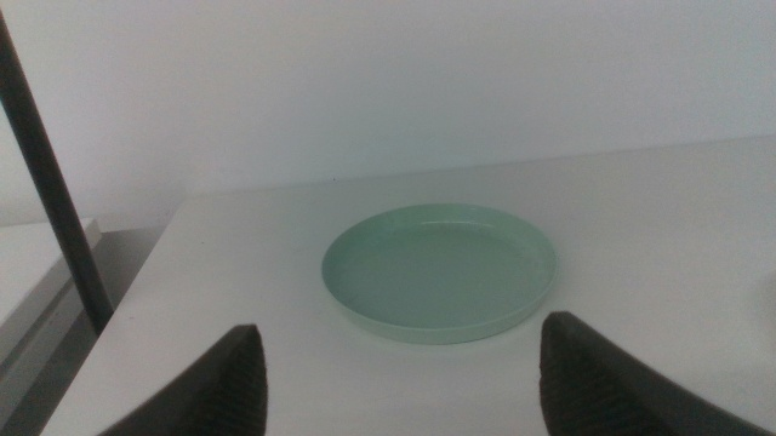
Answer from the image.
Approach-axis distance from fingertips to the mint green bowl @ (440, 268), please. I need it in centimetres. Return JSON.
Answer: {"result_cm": 32.2}
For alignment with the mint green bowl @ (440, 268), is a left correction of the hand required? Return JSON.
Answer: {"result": false}
